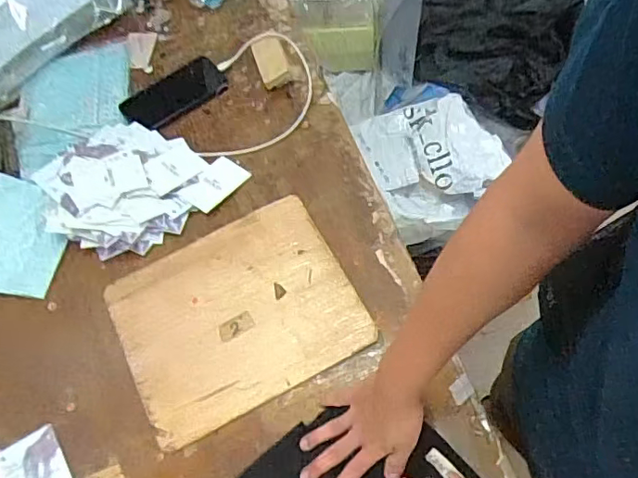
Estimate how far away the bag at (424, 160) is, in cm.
107.6
